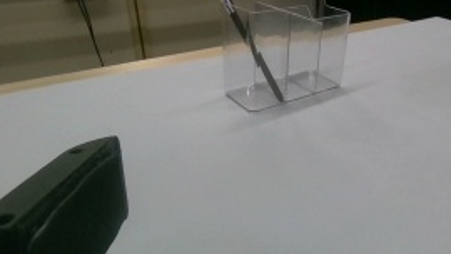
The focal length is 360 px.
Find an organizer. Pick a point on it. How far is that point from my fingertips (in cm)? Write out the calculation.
Where the fingertips would meet: at (292, 149), depth: about 11.4 cm
Organizer: at (296, 27), depth: about 34.6 cm
Forward = object depth - fingertip depth = 34.6 - 11.4 = 23.2 cm
Right of the fingertips: about 2.4 cm
Down from the fingertips: about -10.1 cm
Distance = sqrt(forward^2 + right^2 + down^2) = sqrt(23.2^2 + 2.4^2 + (-10.1)^2) = 25.4 cm
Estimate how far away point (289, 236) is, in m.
0.226
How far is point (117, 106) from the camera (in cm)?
37.6
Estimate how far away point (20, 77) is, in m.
1.309
